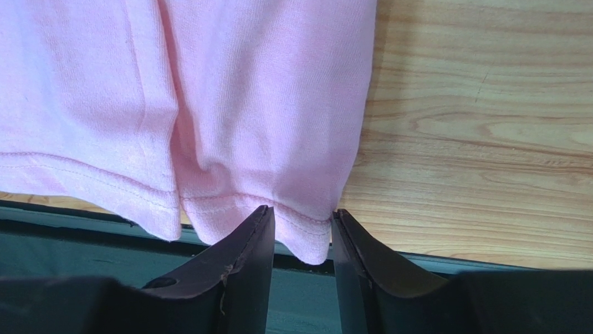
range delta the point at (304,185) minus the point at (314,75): 1.1 inches.
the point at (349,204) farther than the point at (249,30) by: 2.0 inches.
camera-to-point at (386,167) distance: 5.8 inches.
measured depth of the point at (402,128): 5.3 inches.
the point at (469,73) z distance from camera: 4.6 inches.
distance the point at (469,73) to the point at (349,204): 2.9 inches.
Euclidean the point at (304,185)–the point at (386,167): 1.4 inches.
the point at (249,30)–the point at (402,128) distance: 2.6 inches.
